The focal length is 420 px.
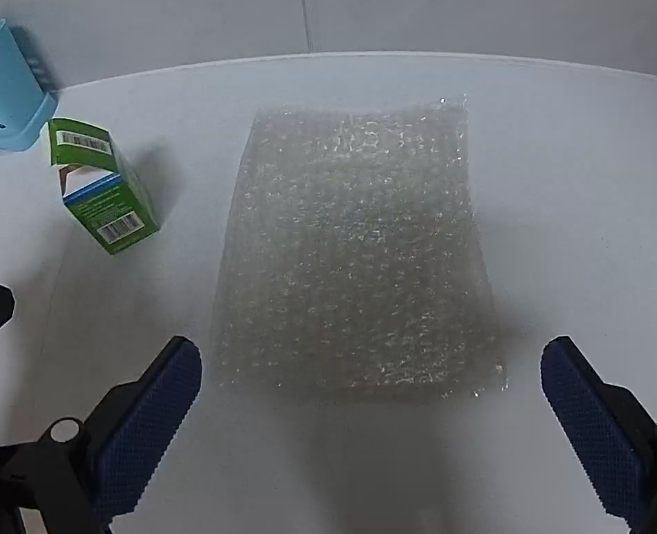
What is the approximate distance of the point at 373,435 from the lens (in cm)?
23.9

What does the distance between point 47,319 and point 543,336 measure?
1.221 ft

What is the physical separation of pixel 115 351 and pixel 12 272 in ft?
0.507

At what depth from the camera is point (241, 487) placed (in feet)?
0.763

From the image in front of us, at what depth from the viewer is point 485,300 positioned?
10.39 inches

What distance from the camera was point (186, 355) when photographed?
0.353ft

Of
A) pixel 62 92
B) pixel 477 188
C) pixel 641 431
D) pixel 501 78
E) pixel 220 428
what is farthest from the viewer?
pixel 62 92

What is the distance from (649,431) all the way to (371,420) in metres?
0.193

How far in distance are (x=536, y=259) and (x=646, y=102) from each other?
0.804ft

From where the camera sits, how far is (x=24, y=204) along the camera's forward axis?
347 mm

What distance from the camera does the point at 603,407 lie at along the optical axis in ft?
0.237

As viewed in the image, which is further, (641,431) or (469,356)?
(469,356)

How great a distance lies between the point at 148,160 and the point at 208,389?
0.679 ft

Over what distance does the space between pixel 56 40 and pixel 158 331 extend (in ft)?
1.137

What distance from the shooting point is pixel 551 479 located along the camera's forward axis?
211 millimetres

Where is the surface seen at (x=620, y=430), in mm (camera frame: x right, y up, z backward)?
(56, -34, -65)

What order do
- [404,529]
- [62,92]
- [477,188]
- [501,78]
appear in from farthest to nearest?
[62,92] → [501,78] → [477,188] → [404,529]

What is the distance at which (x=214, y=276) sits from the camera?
11.54 inches

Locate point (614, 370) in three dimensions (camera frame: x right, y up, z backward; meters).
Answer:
(0.188, -0.075, -0.232)

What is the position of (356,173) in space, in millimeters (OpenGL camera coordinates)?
(20, 70, -314)

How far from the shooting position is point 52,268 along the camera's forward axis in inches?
12.28

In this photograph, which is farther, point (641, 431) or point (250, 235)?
point (250, 235)

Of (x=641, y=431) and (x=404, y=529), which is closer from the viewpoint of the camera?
(x=641, y=431)
